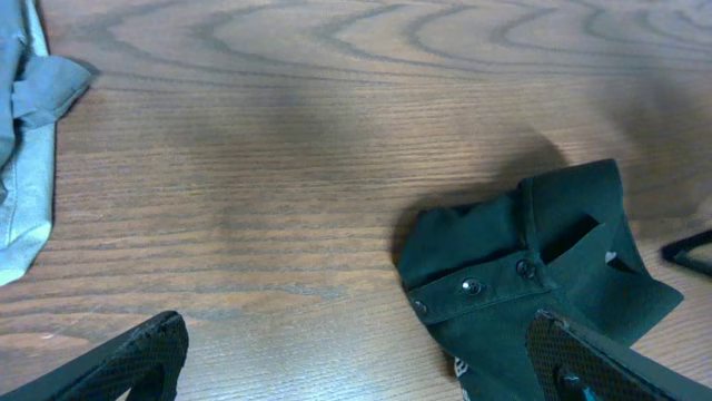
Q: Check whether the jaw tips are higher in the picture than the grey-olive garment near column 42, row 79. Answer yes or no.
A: No
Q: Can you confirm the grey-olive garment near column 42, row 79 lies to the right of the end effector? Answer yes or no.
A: No
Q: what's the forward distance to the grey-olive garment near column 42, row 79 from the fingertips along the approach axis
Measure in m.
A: ~0.203 m
